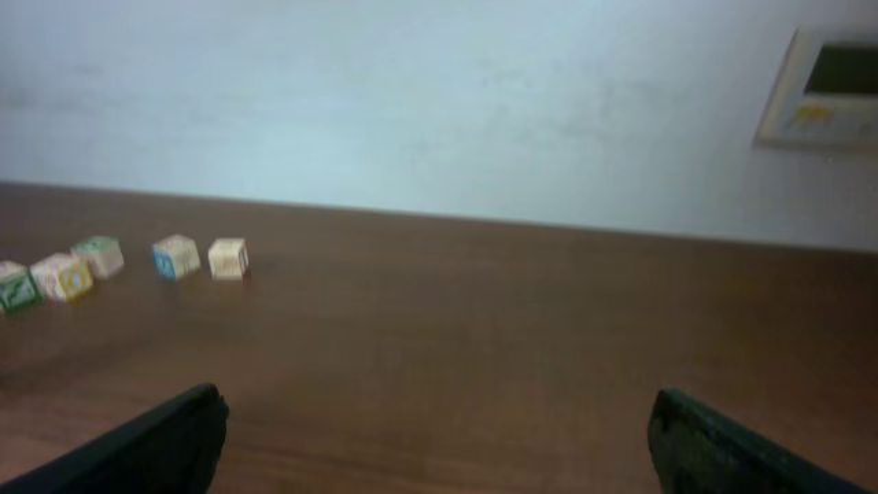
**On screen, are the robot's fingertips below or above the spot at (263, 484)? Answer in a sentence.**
In the photo, the robot's fingertips are above the spot at (263, 484).

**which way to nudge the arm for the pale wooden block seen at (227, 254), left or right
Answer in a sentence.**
Relative to my fingers, the pale wooden block seen at (227, 254) is on my left.

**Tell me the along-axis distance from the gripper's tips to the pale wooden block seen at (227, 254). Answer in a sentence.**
The pale wooden block seen at (227, 254) lies ahead of the gripper tips, along the gripper axis, by 34.2cm.

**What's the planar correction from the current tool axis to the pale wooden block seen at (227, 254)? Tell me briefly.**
You'd move 21.8cm left and 12.8cm down.

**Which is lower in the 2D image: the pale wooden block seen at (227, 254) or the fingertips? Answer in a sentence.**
In the 2D image, the fingertips appear lower than the pale wooden block seen at (227, 254).

